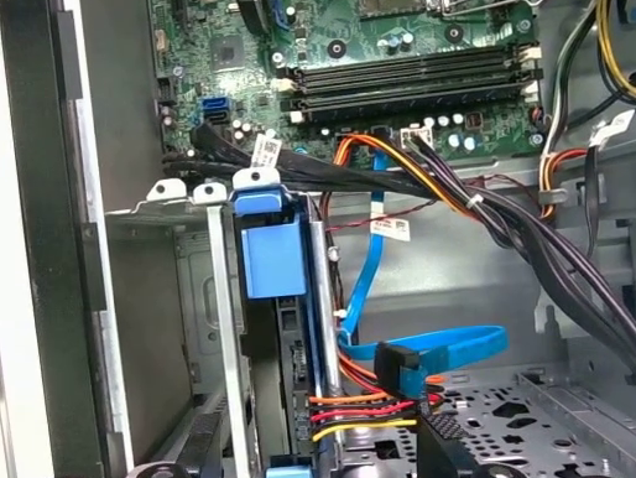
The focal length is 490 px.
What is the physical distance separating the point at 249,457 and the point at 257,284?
6.8 centimetres

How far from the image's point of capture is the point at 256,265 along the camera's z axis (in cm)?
18.1

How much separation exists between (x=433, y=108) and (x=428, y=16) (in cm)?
6.0

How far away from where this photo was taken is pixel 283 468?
18.2 cm

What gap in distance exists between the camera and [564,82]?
1.035ft

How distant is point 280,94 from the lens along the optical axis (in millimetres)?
319

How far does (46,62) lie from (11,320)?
0.254 metres

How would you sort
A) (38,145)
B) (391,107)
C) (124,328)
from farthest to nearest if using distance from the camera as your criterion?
(391,107)
(124,328)
(38,145)

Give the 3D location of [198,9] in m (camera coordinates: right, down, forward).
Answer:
(-0.079, -0.152, 0.320)

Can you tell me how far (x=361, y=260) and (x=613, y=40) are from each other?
8.49 inches

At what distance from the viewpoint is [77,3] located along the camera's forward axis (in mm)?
169

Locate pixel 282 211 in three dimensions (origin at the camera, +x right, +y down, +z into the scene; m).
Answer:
(-0.014, -0.011, 0.187)

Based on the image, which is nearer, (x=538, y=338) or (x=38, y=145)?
(x=38, y=145)

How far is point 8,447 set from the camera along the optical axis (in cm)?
34.8

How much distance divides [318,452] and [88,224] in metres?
0.122

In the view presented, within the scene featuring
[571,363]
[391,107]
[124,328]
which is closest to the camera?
[124,328]

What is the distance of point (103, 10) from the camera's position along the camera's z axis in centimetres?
23.4

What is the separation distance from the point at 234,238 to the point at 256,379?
55 millimetres

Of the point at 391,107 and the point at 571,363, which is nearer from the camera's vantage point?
the point at 391,107

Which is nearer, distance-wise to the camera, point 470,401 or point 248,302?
point 248,302

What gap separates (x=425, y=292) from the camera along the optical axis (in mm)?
340

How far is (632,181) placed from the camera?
0.239 m

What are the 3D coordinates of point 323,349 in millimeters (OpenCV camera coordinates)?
(2, 43, 193)
